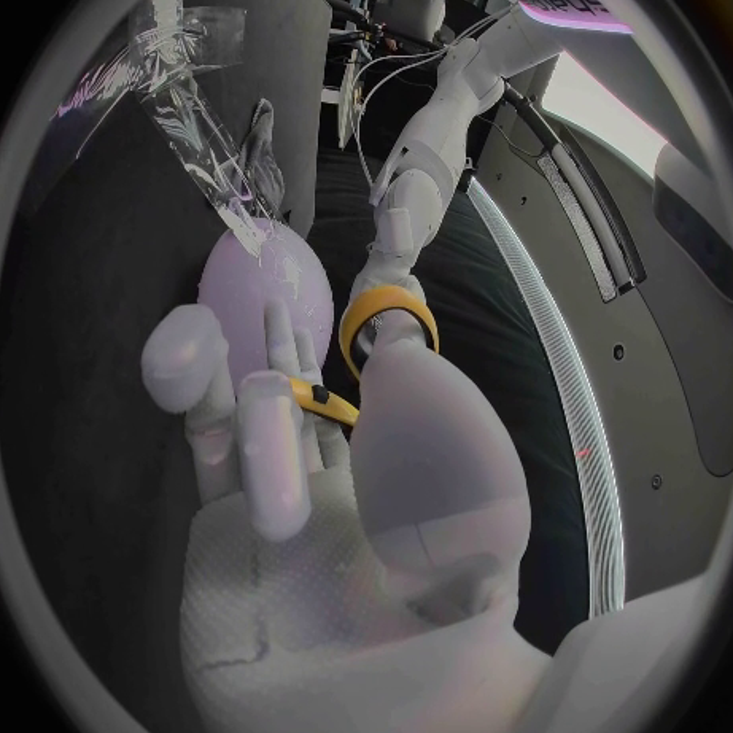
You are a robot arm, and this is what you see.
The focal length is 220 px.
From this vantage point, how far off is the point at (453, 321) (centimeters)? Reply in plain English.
The camera sees the point at (453, 321) at a depth of 114.7 centimeters.

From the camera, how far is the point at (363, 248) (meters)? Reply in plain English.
The point at (363, 248) appears at a camera distance of 1.232 meters.

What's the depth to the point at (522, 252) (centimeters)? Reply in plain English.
The distance from the camera to the point at (522, 252) is 145.7 centimeters.

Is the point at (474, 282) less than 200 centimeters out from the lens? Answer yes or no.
Yes.

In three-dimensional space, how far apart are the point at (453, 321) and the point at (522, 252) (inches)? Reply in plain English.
The estimated distance from the point at (522, 252) to the point at (453, 321) is 42.2 inches.

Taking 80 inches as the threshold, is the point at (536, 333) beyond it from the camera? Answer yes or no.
No.

